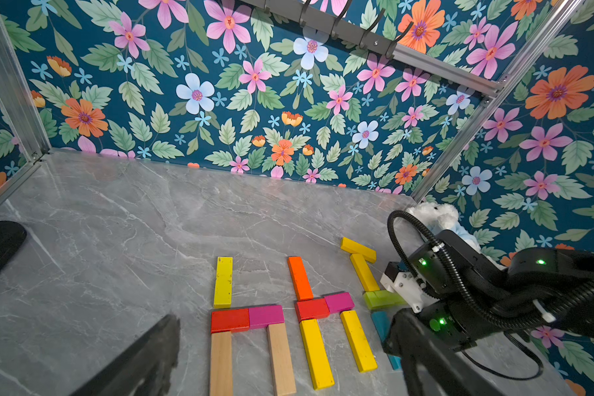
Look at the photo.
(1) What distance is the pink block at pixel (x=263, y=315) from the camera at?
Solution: roughly 38.1 centimetres
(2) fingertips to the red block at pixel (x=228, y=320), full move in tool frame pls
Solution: left 10.2 centimetres; down 23.7 centimetres; forward 17.3 centimetres
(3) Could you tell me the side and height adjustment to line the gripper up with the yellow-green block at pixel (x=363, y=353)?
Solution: right 12.3 centimetres; down 30.8 centimetres
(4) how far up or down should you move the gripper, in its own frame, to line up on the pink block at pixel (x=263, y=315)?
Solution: down 25.1 centimetres
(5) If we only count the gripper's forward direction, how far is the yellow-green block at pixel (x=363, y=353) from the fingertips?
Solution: roughly 16.6 centimetres
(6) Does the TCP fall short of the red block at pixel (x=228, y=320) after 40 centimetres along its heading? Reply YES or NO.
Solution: NO
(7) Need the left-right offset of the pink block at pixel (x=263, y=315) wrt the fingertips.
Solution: left 4.8 centimetres
